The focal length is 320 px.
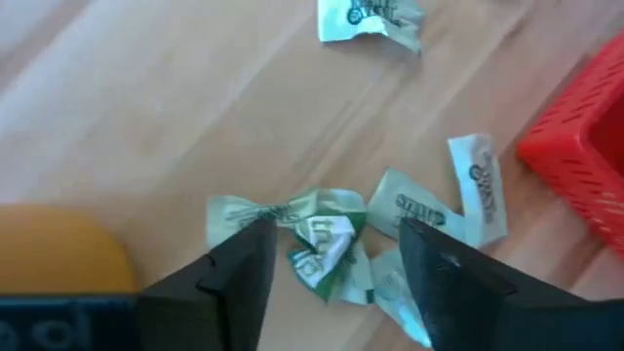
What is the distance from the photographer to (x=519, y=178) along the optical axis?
18.6 centimetres

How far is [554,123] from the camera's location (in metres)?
0.159

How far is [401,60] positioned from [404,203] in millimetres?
81

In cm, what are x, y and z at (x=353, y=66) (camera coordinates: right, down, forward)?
(2.2, -6.2, 17.7)

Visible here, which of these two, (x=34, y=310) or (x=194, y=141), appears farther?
(x=194, y=141)

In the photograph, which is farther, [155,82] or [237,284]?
[155,82]

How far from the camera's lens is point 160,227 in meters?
0.168

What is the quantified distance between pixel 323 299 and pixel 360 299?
0.020m

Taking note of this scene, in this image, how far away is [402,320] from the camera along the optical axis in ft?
0.586

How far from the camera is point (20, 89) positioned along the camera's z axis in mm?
161

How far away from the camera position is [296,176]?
17.4 centimetres

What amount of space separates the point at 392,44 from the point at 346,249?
11.7 cm

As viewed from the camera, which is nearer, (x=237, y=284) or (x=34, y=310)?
(x=34, y=310)

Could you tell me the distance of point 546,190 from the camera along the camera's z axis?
0.187m

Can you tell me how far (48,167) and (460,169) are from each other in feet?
0.720

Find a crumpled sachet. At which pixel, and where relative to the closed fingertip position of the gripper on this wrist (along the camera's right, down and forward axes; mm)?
(327, 245), offset (-4, 14, 47)

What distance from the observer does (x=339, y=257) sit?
0.527 ft

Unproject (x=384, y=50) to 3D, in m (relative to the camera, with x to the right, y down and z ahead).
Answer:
(0.040, -0.073, 0.178)
